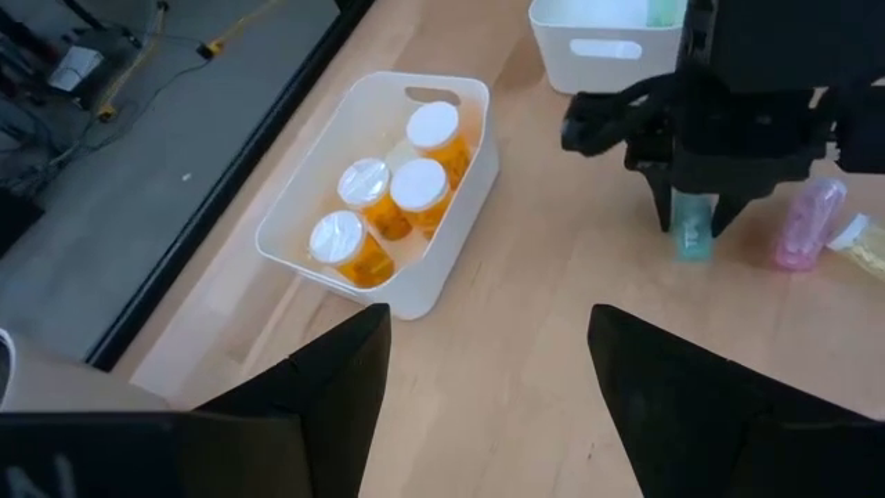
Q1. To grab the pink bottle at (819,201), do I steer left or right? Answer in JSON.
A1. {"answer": "right"}

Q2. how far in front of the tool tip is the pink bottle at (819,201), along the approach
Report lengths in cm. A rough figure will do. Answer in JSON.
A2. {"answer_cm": 20}

